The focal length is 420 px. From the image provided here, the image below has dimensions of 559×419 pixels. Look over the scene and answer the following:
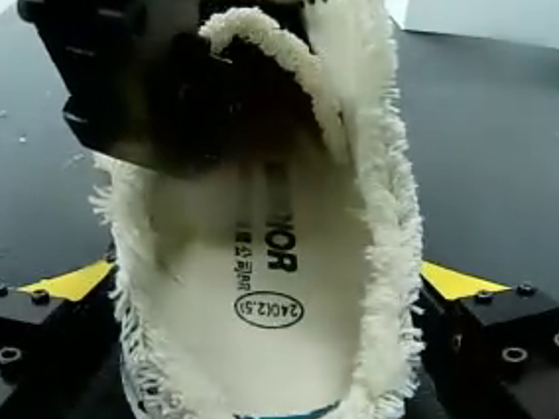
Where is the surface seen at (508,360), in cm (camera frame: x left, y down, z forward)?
(-4.2, 3.0, 6.5)

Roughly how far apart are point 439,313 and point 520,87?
0.242m

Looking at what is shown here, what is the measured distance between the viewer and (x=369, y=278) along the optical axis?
0.088 metres

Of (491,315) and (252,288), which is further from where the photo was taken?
(252,288)

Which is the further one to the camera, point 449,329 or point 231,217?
point 231,217

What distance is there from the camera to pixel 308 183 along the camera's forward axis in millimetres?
135

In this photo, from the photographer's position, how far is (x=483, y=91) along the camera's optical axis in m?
0.245

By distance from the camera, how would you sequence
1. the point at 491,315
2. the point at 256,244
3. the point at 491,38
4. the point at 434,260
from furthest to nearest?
1. the point at 491,38
2. the point at 434,260
3. the point at 256,244
4. the point at 491,315

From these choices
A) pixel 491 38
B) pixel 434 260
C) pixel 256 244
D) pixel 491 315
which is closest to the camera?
pixel 491 315

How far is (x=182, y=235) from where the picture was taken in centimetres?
11.4

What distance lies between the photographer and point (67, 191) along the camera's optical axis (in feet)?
0.513

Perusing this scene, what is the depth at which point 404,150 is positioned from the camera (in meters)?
0.095

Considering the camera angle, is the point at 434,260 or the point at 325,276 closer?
the point at 325,276

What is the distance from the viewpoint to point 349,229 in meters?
0.119

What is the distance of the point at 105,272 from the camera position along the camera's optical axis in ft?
0.328

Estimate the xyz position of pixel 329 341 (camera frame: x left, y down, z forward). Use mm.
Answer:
(-12, 31, 94)

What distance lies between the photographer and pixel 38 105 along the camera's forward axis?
0.198 m

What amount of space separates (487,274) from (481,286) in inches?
2.43

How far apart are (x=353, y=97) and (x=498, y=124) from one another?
16.3cm

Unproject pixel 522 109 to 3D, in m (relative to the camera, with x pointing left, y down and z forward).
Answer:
(-0.160, -0.058, 0.233)

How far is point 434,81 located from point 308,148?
15.2cm

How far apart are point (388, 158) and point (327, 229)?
0.117ft

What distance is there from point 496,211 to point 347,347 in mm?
114
